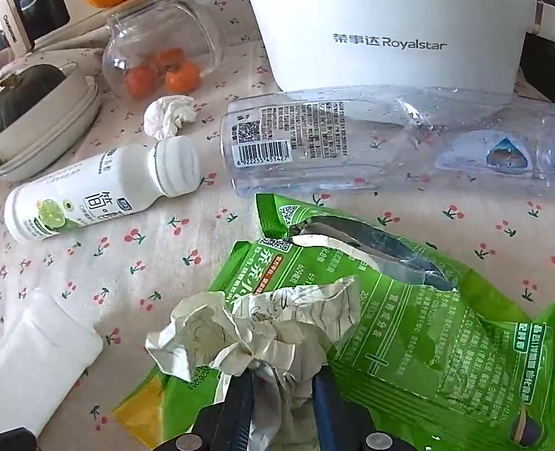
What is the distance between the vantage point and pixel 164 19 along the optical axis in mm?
275

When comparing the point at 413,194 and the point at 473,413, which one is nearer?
the point at 473,413

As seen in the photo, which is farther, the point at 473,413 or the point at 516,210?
the point at 516,210

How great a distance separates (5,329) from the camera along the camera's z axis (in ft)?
0.62

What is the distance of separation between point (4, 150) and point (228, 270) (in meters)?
0.31

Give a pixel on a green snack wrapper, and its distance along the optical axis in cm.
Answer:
(449, 344), 11.1 cm

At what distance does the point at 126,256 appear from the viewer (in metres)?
0.21

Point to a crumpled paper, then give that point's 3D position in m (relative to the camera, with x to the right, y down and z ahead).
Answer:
(259, 328), at (-0.006, 0.034, 0.112)

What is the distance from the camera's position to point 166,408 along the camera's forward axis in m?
0.13

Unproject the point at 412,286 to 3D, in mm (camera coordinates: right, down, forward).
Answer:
(54, 23, 129)

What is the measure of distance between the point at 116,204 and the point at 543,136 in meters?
0.28

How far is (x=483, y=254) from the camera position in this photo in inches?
6.16

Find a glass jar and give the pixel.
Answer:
[165,49]

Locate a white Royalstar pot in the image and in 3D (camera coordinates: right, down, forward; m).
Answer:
[388, 27], at (0.059, -0.114, 0.163)

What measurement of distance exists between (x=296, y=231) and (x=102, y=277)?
0.13m

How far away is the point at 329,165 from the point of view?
0.17m

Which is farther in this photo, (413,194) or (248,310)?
(413,194)

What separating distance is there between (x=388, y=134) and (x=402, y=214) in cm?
4.7

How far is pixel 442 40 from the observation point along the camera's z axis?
6.30 inches

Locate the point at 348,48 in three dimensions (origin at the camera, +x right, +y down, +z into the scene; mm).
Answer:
(41, -108, 183)

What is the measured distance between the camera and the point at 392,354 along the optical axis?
4.61 inches
